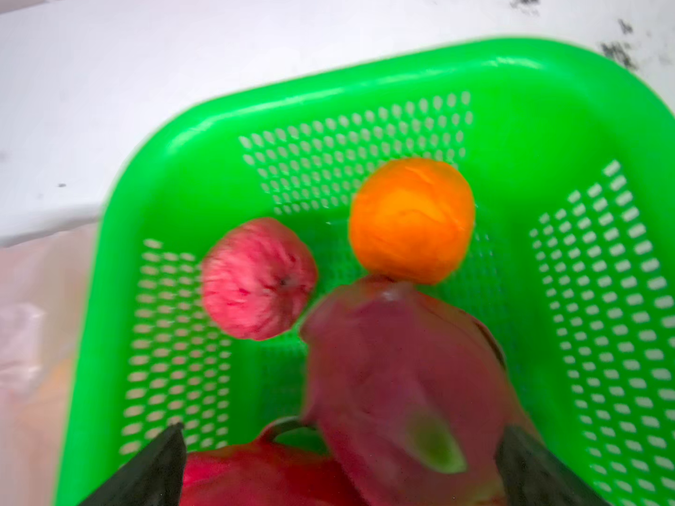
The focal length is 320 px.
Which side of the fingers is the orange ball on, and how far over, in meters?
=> Right: 0.035 m.
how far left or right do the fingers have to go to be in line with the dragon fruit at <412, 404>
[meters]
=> Right: 0.025 m.
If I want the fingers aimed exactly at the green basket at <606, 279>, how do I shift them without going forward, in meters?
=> Right: 0.126 m, up: 0.012 m.
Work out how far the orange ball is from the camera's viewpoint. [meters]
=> 0.163 m.
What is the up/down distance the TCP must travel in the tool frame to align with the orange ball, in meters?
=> Up: 0.038 m.
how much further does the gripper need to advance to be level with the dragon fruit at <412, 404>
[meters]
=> 0.021 m.
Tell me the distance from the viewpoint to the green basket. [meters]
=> 0.152 m.
